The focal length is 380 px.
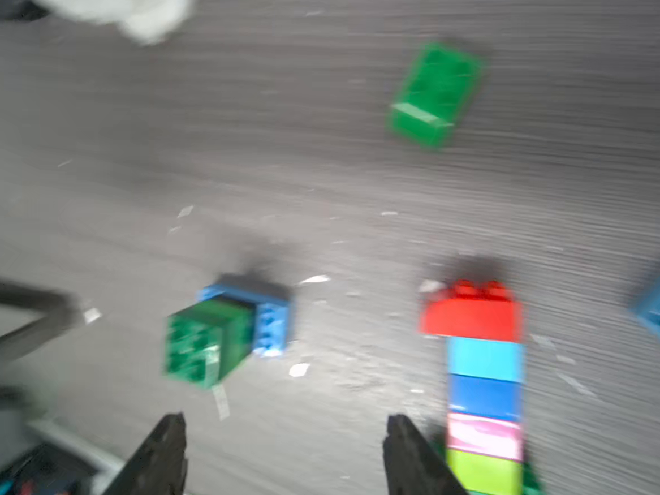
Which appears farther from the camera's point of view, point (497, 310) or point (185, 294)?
point (185, 294)

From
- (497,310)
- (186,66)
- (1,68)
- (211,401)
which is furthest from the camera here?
(1,68)

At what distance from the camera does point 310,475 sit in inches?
11.10

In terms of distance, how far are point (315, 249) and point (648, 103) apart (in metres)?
0.198

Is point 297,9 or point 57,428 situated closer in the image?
point 297,9

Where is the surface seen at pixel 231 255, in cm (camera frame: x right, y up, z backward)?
(-7.6, -0.5, -28.2)

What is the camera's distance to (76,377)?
0.333 m

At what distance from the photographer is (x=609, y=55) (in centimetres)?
21.3

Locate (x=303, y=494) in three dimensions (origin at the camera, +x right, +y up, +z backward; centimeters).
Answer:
(-2.1, -16.3, -28.5)

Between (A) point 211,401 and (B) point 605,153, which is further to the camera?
(A) point 211,401

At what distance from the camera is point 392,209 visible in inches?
9.81

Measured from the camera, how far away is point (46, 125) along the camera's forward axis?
319 mm

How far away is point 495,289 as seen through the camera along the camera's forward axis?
214 mm

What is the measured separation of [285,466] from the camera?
286 millimetres

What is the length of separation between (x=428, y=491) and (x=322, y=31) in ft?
0.823

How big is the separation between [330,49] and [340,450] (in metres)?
0.255

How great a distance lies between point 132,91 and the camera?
11.48 inches

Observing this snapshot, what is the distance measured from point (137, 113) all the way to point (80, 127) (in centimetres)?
6.4

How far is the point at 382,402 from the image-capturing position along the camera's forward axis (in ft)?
0.864

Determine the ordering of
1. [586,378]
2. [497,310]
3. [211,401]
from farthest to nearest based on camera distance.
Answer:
[211,401] → [586,378] → [497,310]

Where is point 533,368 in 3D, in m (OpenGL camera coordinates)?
(0.115, -0.064, -0.239)

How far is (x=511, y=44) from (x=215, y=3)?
0.672 feet

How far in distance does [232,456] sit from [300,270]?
0.481 ft
